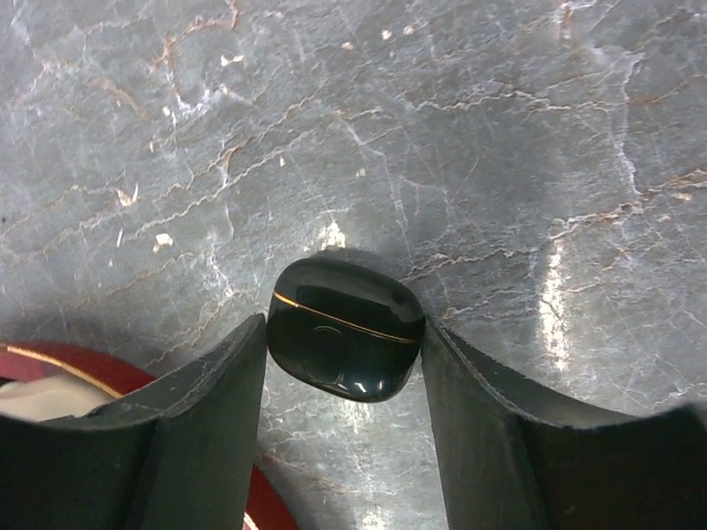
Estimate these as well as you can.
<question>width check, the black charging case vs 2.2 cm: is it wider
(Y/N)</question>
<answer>Y</answer>
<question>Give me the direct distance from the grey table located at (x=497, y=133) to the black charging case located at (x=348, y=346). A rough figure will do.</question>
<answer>8 cm</answer>
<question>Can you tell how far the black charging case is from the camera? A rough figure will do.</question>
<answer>13 cm</answer>
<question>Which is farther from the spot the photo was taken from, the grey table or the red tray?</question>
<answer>the red tray</answer>
